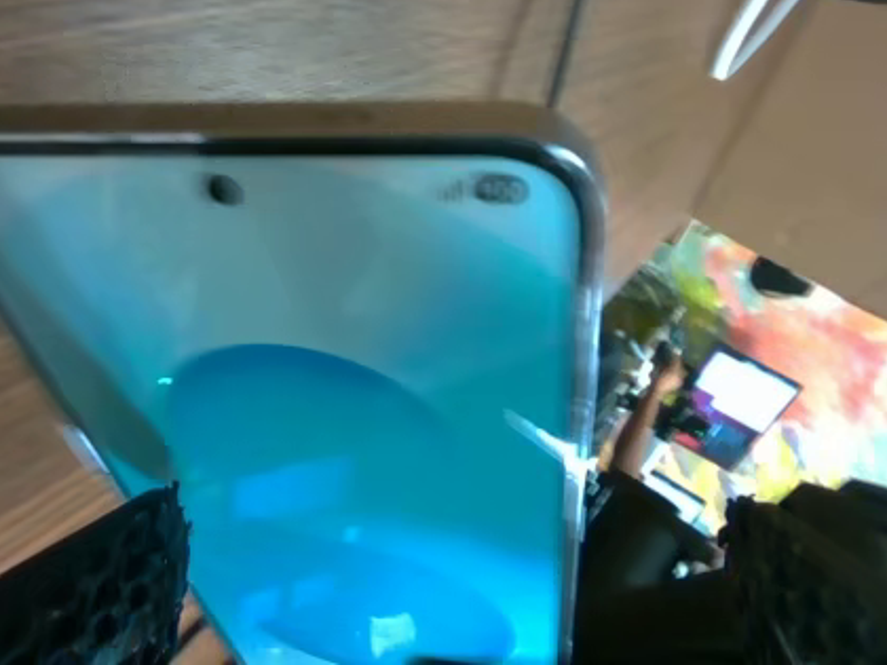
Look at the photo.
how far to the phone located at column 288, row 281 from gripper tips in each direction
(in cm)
Left by 1.9 centimetres, up by 4.0 centimetres and back by 0.4 centimetres.
